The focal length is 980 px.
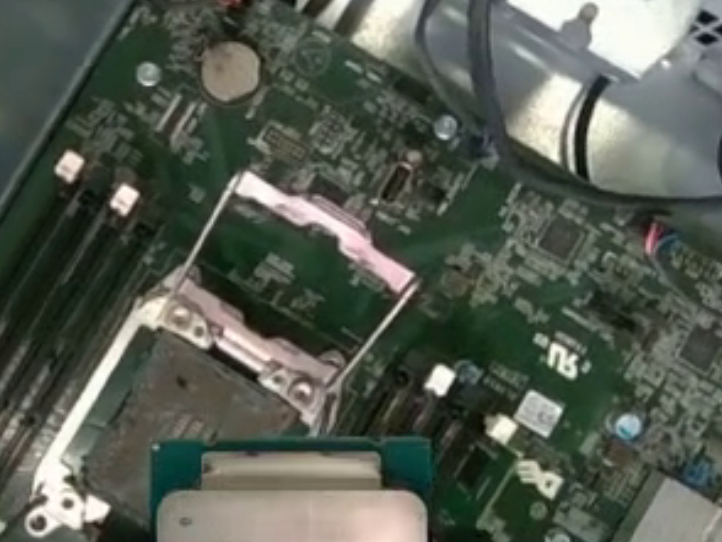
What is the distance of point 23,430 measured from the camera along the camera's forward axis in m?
0.310

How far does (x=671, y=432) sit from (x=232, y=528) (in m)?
0.222

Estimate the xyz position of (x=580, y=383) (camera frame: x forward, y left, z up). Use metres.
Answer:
(0.336, -0.071, -0.036)

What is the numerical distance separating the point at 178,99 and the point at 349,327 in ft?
0.311

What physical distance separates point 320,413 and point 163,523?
0.168m

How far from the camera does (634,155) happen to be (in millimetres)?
350

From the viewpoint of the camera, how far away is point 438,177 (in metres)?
0.329

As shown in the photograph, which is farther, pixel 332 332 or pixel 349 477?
pixel 332 332

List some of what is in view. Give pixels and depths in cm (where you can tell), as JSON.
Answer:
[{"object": "green motherboard", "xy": [610, 332], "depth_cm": 33.7}, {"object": "cpu cover", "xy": [330, 229]}]

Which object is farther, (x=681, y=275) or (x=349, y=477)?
(x=681, y=275)

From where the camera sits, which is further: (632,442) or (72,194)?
(632,442)

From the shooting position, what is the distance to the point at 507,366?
0.333 m

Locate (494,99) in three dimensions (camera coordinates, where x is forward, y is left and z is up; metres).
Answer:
(0.287, -0.038, 0.050)

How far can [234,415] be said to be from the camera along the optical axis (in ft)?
1.045

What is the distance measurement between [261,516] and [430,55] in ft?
0.724

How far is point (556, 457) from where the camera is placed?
0.335 meters

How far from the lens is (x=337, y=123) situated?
325 mm

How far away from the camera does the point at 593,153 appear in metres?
0.348
